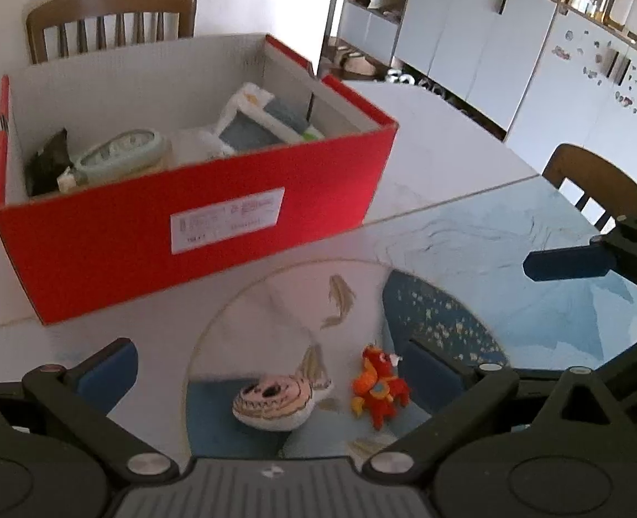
Q1. Please report the distance between the lens and the tabletop @ 468,139. [centimeters] No need to be exact. Don't use digits.
A1. Fifty-six centimetres

Q2. I want to know how far the point at 495,202 is from the camera. [centimeters] No need to be exact. Don't use digits.
A2. Forty-six centimetres

Q3. Let me know the depth of the point at 254,247. [centimeters] No need to be exact. Don't use digits.
A3. Thirty-one centimetres

